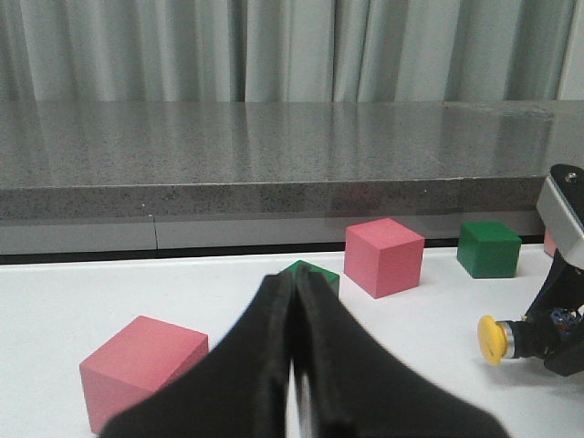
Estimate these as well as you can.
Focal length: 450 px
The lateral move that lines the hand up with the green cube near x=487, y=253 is 0.218 metres to the right.
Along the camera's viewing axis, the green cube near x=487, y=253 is 0.493 metres out.
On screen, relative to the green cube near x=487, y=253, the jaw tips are lower.
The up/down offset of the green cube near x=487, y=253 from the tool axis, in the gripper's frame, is 0.154 metres down.
